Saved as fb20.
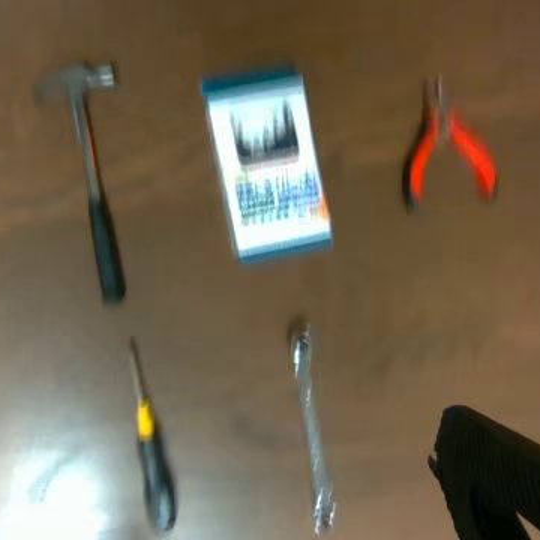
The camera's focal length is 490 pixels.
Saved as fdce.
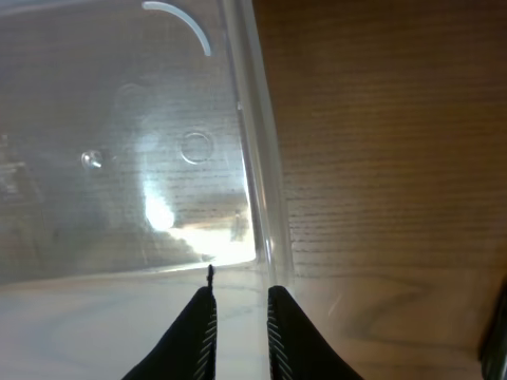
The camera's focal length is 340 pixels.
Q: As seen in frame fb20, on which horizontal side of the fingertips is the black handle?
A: left
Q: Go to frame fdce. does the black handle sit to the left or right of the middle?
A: right
